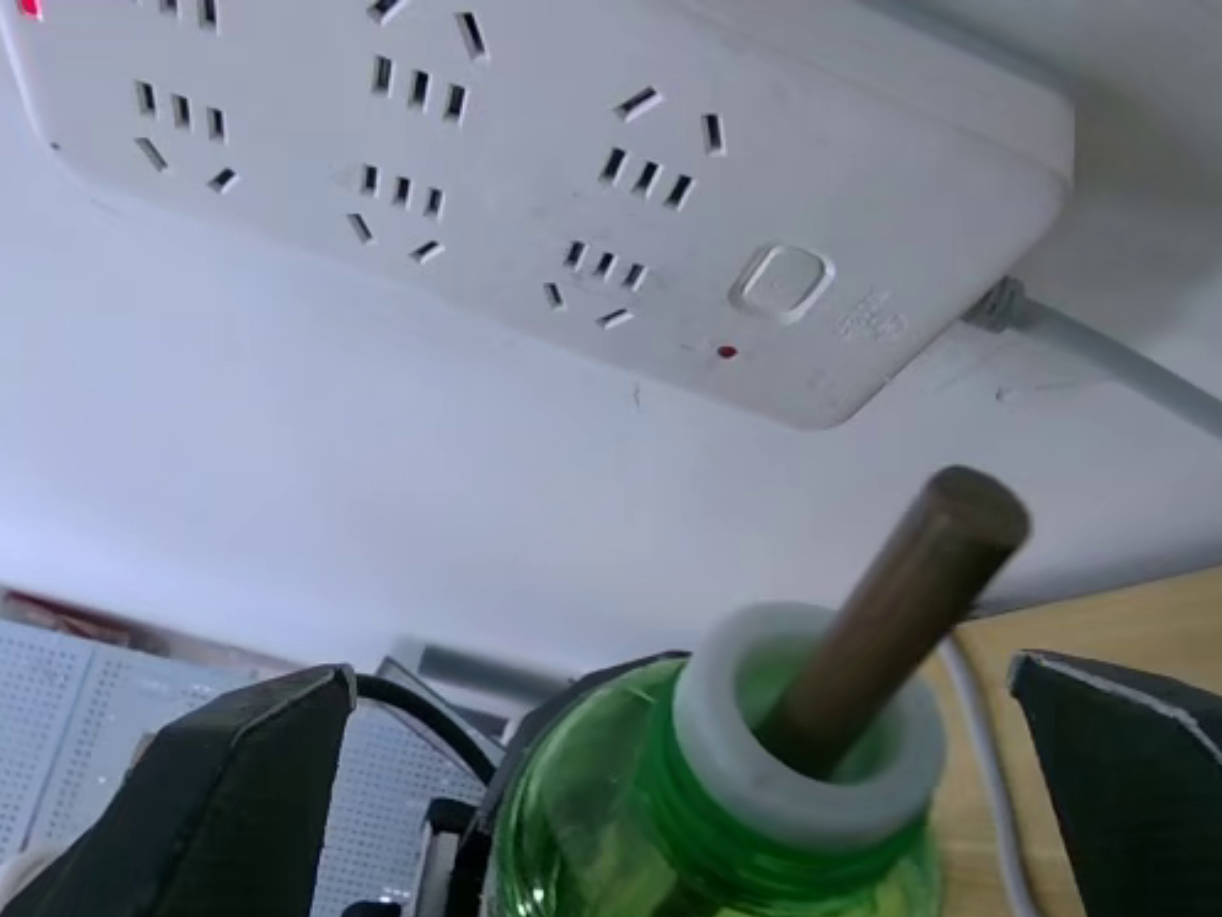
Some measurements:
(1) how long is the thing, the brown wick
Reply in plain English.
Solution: close to 2.7 centimeters
